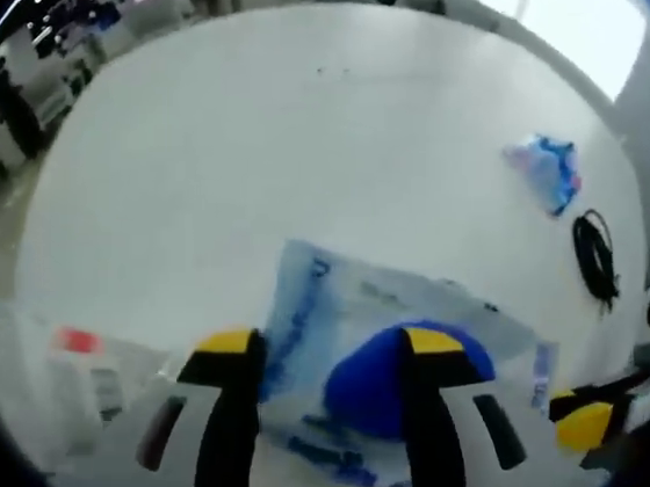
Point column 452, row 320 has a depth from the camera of 12.9 centimeters.
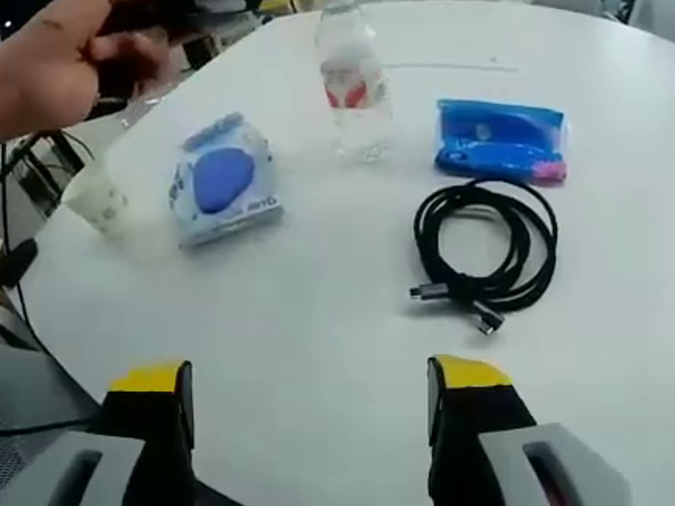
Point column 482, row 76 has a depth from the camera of 39.2 centimeters.
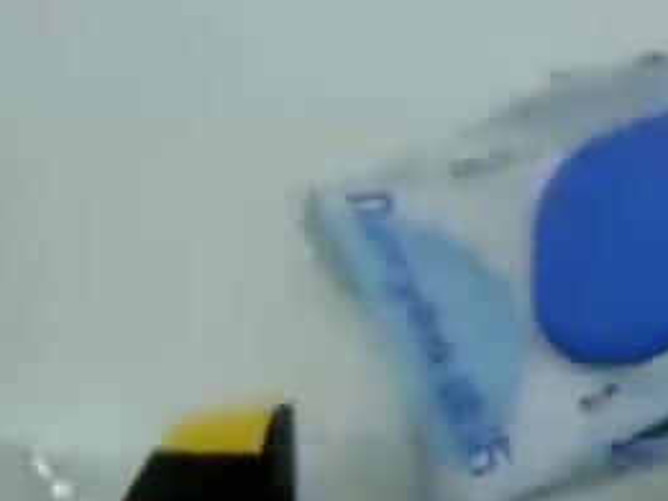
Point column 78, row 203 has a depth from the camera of 21.6 centimeters.
